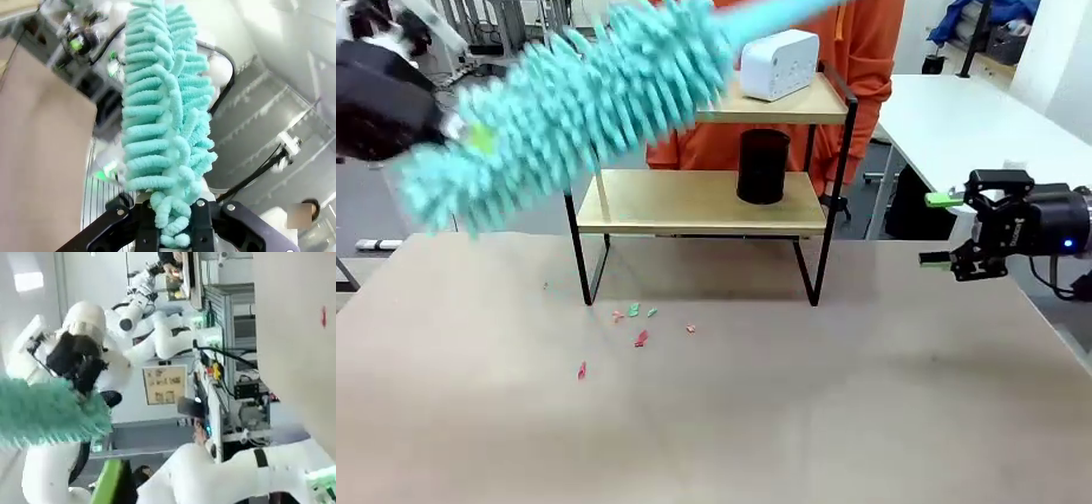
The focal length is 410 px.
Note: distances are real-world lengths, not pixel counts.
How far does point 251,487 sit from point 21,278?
4.142m

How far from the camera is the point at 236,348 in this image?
236.6 cm

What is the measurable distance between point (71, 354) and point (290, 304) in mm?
403

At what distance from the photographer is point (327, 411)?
61.2 cm

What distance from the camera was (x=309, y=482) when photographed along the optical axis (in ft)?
2.803

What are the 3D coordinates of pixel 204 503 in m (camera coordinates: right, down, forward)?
(0.072, 0.254, 0.809)

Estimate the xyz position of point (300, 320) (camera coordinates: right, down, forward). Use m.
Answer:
(0.231, -0.098, 0.694)

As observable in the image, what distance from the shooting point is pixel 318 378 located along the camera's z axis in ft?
2.104

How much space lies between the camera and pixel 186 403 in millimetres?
3269

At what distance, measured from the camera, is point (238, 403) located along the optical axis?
8.417 ft

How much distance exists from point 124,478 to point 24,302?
4.670 metres

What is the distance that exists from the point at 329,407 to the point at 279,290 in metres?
0.291

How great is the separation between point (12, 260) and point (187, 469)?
394.6 centimetres

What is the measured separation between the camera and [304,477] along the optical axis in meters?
0.859

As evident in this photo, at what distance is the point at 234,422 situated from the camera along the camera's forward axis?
102.39 inches

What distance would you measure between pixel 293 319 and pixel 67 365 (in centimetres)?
40.8

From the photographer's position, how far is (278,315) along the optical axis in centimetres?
82.1

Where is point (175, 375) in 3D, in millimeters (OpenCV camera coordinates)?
(62, -23, 3556)
